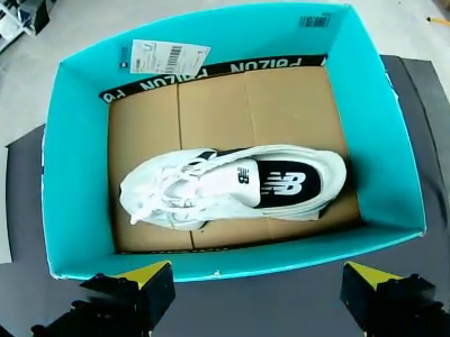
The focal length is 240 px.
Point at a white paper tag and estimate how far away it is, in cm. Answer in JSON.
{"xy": [170, 55], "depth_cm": 28.2}
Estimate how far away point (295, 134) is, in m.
0.352
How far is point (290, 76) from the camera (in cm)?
36.5
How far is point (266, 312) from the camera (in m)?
0.318
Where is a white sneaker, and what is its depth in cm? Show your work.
Pixel: (236, 184)
Opposite edges: (231, 151), (234, 218)
Apparent span = sqrt((234 - 231)**2 + (218 - 151)**2) = 67 px
Physical span ~ 7.3 cm
Depth = focal length * physical span / apparent span = 240 * 7.3 / 67 = 26.1 cm
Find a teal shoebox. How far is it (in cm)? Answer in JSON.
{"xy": [219, 30], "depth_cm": 25.6}
